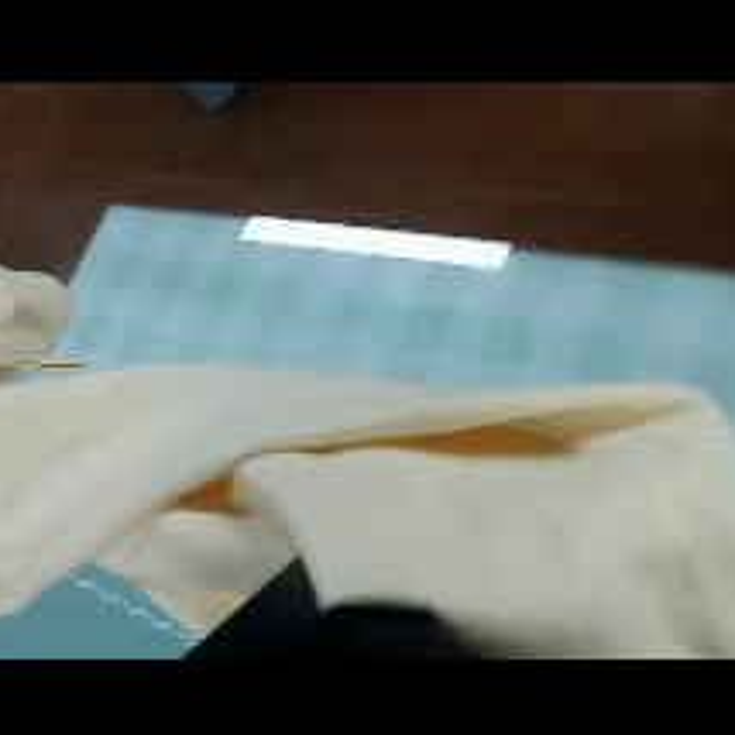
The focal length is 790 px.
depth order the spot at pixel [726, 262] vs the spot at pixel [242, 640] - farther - The spot at pixel [726, 262]
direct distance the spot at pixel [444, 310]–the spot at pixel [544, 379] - 10.2 cm
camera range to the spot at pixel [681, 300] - 54.1 cm
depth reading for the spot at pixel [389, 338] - 63.5 cm
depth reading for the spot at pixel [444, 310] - 62.2 cm
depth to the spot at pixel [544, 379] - 56.3 cm
